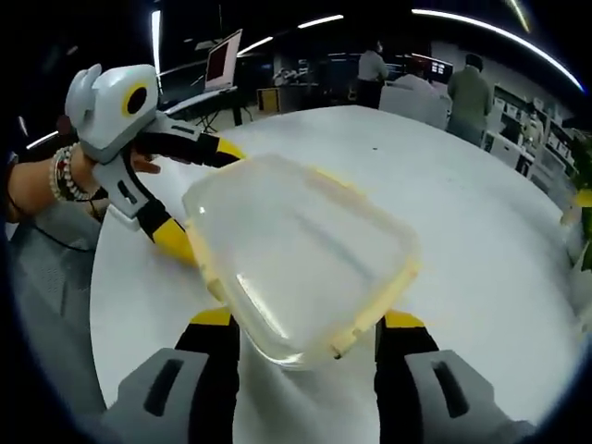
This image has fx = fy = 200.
distance camera pixel column 427, row 141
(Unit: millimetres) Roughly is fine.
It's 470 mm away.
What's the z-distance of pixel column 375, row 150 from the camera? (Unit: millimetres) Roughly is fine.
384 mm, roughly.
Tell me the distance from the camera to pixel column 287, row 143. (Unit: millimetres) Roughly is fine.
It's about 420 mm away.
What distance is pixel column 462, row 231 from the camera at? (Unit: millimetres) Roughly is fine.
I'd estimate 195 mm.
Compute the depth of pixel column 227, row 117 in camera coordinates. (Unit: millimetres) Roughly is fine.
The depth is 3834 mm.
camera to pixel column 443, row 159 distance pls
(Unit: millimetres) Roughly is fine.
I'd say 373 mm.
Give me the direct distance from pixel column 462, row 231 to pixel column 443, row 159. (Unit: millimetres) Roughly is fine.
About 283 mm.
Compute the depth of pixel column 232, row 78 in camera coordinates. (Unit: millimetres) Roughly is fine.
That's 508 mm.
